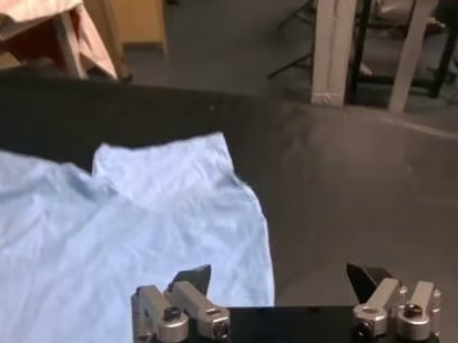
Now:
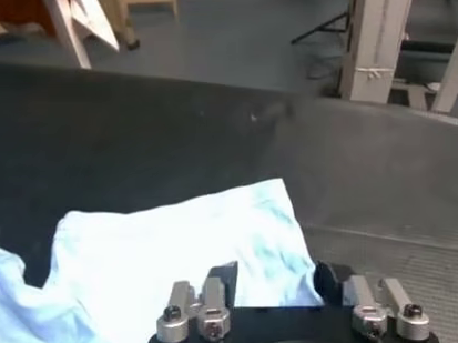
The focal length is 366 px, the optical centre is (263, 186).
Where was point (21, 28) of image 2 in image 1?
[36, 61]
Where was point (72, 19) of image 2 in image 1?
[79, 53]
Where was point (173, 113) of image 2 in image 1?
[161, 105]
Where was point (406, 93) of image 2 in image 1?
hidden
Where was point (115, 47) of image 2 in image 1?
[114, 76]
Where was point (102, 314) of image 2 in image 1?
[122, 191]
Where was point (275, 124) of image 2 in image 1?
[224, 110]
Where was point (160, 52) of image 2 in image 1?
[150, 85]
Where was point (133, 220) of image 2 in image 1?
[137, 154]
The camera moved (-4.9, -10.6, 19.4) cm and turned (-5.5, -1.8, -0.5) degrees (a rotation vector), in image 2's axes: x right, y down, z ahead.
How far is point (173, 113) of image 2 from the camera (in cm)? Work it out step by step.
Same point in image 1: (161, 105)
Lens distortion: small
Without the rotation = (161, 105) rotated by (5.5, 1.8, 0.5) degrees = (172, 67)
Shift in y = 67 - 113 = -46 px
Pixels from centre = 67 - 186 = -119 px
Depth = (focal length * move down - pixels from centre * move ahead) / shift = (366 * (-10.6) - (-119) * 19.4) / (-46) = (-3879.6 - (-2308.6)) / (-46) = -1571 / (-46) = 34.2 cm
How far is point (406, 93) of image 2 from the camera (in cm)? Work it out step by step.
Same point in image 1: hidden, so can't triangulate
Depth: about 180.4 cm
